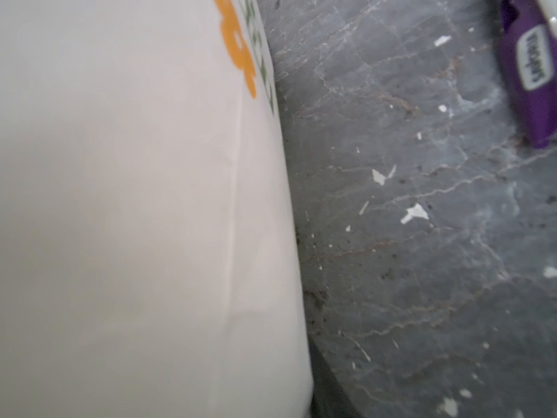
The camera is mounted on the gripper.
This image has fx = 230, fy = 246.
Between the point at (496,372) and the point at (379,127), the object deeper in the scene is the point at (379,127).
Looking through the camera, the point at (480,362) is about 9.6 centimeters away.
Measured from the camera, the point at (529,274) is 9.6 centimeters away.
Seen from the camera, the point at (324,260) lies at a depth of 13.1 centimeters.
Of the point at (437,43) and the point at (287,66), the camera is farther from the point at (287,66).
